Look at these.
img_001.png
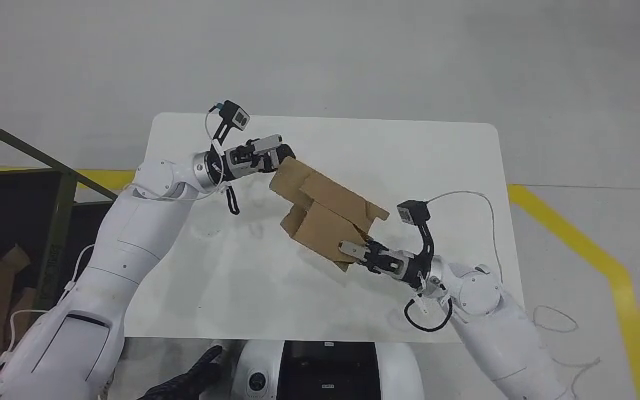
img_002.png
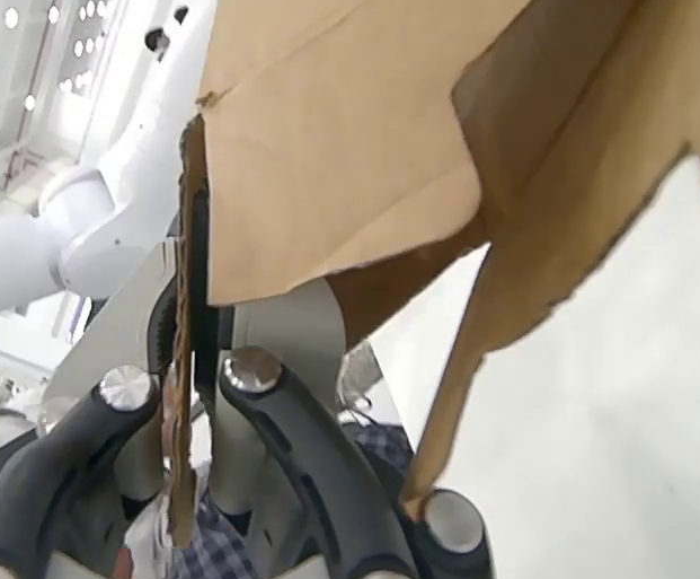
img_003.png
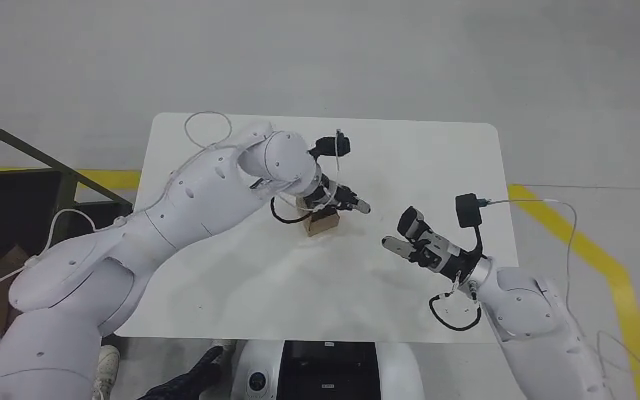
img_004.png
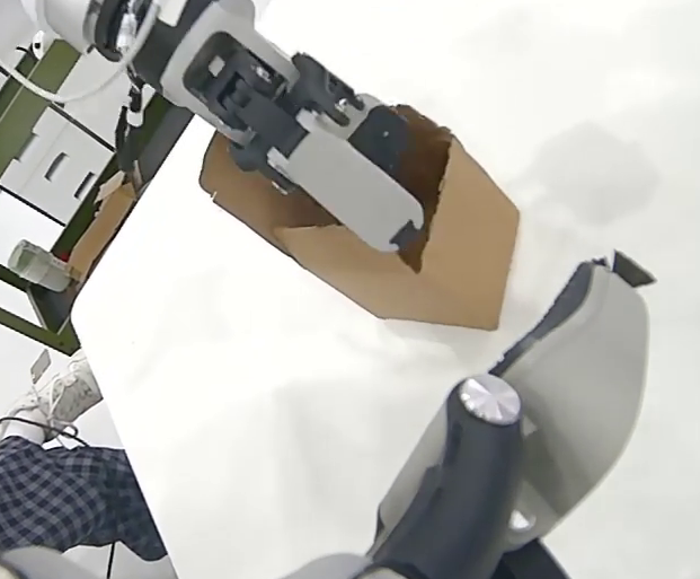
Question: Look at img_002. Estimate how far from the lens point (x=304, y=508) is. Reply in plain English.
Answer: The depth is 76 mm.

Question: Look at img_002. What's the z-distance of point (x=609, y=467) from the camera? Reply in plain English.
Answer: Looks like 297 mm.

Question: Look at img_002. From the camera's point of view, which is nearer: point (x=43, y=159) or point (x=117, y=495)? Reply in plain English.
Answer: Point (x=117, y=495) is nearer the lens.

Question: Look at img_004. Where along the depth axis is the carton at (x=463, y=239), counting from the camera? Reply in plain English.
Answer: Maybe 306 mm.

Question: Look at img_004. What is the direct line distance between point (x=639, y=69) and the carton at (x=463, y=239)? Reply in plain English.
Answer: Somewhere around 159 mm.

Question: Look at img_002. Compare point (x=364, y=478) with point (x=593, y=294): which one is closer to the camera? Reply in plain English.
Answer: Point (x=364, y=478) is in front.

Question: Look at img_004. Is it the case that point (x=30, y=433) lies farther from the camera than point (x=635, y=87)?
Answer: Yes

